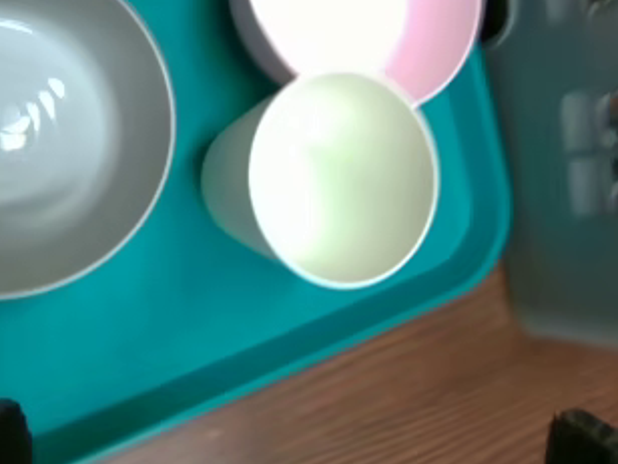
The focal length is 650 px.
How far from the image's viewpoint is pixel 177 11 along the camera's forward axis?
281 mm

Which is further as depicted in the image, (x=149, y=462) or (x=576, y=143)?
(x=576, y=143)

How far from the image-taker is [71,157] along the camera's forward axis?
0.262 meters

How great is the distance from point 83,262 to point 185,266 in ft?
0.211

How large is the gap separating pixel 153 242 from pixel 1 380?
0.267 feet

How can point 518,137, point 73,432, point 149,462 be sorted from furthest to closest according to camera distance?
point 518,137 > point 149,462 > point 73,432

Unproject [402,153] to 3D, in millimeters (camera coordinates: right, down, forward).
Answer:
(36, -31, 255)

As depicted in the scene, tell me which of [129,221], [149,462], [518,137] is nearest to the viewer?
[129,221]

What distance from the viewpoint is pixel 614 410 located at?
427mm

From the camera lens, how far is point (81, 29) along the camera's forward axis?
0.808 feet

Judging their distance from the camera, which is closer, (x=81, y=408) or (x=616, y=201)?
(x=81, y=408)

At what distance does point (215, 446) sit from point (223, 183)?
130 millimetres

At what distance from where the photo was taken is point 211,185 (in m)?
0.272

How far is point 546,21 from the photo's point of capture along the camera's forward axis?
319 millimetres

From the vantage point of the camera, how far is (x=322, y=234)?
28.6 centimetres

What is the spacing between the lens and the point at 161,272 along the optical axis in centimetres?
28.5

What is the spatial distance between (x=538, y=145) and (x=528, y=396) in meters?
0.151

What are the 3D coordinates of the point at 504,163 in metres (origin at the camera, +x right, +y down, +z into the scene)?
(0.108, -0.038, 0.362)

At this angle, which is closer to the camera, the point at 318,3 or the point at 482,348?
the point at 318,3

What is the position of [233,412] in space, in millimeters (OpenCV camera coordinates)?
(-35, 84, 307)

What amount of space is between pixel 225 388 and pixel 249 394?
26 mm

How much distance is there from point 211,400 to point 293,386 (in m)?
0.052

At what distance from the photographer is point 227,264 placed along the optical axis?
0.298 meters
